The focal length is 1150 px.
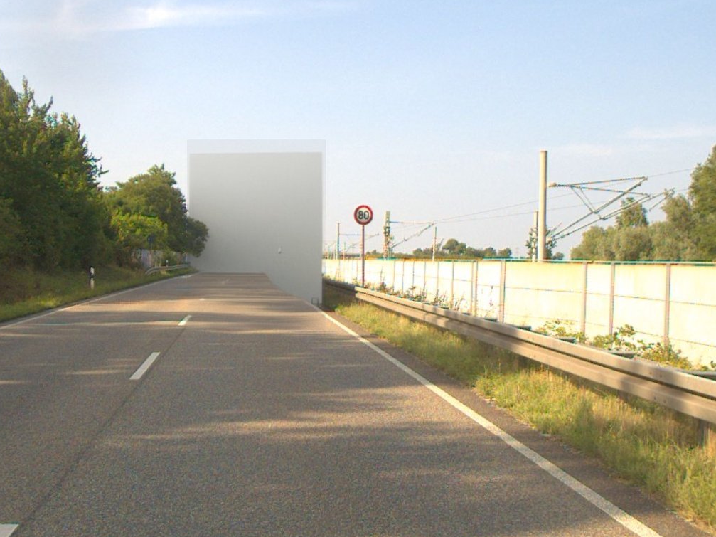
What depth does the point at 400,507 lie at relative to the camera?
7371 mm

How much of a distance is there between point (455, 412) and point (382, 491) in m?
4.36

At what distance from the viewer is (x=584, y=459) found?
9.46m

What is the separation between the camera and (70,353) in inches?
721

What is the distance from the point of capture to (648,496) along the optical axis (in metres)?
7.95

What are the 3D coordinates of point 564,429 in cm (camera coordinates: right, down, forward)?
(185, 138, 1052)

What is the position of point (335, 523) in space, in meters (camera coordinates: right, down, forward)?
(-0.14, 1.44, 6.85)

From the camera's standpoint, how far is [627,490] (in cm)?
809

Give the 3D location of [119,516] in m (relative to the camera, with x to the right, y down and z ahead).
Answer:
(-1.43, 1.42, 6.80)

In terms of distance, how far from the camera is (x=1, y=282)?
43.4 meters

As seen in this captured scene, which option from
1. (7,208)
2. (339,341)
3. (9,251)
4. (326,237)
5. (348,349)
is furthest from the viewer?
(7,208)

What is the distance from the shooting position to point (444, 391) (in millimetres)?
13949

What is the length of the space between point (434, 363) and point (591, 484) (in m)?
8.65

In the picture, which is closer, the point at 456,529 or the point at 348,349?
the point at 456,529

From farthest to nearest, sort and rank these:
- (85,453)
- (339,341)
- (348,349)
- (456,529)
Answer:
1. (339,341)
2. (348,349)
3. (85,453)
4. (456,529)

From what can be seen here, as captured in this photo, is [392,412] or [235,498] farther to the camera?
[392,412]

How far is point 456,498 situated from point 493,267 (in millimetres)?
40826

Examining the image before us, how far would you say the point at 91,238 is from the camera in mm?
69495

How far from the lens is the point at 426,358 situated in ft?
58.6

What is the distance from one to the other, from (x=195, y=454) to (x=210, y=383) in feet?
16.8

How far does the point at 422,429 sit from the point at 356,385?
12.3 ft

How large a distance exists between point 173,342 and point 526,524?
14.9 metres

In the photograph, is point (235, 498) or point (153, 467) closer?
point (235, 498)
